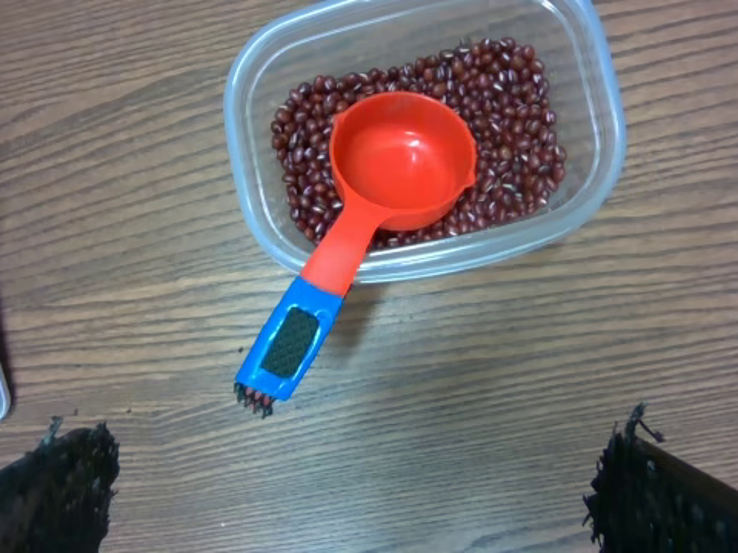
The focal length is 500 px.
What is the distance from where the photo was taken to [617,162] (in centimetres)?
19.7

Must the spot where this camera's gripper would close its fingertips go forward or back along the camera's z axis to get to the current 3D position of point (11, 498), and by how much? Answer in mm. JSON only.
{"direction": "back", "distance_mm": 27}

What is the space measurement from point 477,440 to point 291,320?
139 millimetres

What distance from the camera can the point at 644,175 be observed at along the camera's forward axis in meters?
0.266

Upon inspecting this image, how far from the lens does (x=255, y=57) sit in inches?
8.22

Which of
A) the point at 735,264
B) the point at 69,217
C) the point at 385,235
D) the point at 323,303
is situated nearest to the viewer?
the point at 323,303

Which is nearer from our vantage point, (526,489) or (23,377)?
(526,489)

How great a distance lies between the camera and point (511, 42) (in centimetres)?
23.6

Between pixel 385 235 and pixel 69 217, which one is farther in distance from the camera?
pixel 69 217

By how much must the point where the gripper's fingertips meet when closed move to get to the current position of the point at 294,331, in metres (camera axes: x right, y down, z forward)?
(-0.027, -0.014, 0.095)

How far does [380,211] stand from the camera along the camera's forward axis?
0.681ft

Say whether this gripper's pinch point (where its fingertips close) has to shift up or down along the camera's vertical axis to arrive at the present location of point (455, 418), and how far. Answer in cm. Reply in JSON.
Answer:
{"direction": "down", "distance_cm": 4.3}

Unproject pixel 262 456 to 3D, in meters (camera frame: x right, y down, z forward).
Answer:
(-0.060, 0.102, 0.281)

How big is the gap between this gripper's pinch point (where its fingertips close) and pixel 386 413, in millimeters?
185

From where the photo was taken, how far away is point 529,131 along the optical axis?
0.786ft

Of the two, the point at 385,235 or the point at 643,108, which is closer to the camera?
the point at 385,235

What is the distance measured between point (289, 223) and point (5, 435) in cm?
22.5

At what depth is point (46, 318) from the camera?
29.3cm

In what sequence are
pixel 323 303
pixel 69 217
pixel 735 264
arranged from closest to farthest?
pixel 323 303 < pixel 735 264 < pixel 69 217

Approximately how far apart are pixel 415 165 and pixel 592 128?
7.9cm

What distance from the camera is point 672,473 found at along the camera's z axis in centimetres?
7.6

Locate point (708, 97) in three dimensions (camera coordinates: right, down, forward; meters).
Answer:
(0.179, -0.095, 0.264)

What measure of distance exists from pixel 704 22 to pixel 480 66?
0.130 m

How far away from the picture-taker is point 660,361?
0.864 feet

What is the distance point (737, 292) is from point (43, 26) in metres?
0.423

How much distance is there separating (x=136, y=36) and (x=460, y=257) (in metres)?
0.238

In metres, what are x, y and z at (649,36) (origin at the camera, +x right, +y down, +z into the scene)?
(0.151, -0.129, 0.267)
